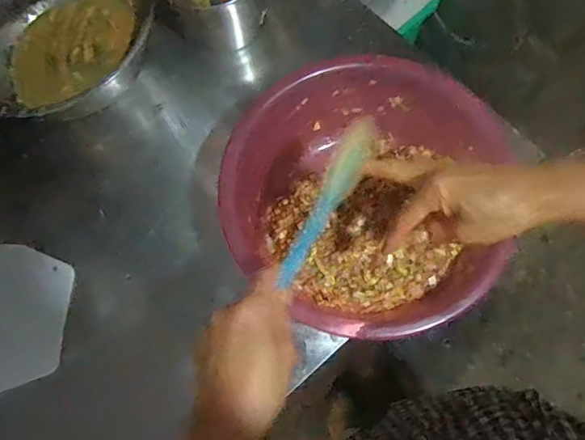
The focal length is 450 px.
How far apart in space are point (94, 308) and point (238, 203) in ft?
0.934

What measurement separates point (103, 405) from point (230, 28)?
572 millimetres

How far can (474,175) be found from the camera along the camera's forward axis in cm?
35.1

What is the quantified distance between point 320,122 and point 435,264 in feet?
0.765

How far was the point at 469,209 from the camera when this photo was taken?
357mm

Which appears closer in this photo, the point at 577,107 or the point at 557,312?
the point at 577,107

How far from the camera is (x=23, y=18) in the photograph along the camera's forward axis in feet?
2.297

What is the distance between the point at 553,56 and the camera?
103.4 cm

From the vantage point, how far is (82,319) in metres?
0.605

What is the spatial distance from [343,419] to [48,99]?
3.474 feet

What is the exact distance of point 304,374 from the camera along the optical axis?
54.8 cm

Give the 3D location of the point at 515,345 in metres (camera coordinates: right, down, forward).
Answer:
(0.636, 0.358, 1.288)

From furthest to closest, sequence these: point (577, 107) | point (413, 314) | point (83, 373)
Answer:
point (577, 107), point (83, 373), point (413, 314)

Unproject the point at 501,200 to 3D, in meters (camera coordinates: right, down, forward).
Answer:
(0.160, -0.015, 0.346)

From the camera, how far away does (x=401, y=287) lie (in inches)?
19.79

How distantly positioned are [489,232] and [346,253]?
18.9 cm

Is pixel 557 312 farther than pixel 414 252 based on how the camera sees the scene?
Yes

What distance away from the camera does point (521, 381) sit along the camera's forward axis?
127.1cm

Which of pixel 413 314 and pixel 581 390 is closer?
pixel 413 314

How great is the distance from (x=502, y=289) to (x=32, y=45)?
1271 mm

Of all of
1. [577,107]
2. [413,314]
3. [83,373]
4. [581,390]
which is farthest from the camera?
[581,390]

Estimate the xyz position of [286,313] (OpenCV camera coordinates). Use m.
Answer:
(-0.005, 0.073, 0.354)

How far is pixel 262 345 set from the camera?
1.031 feet
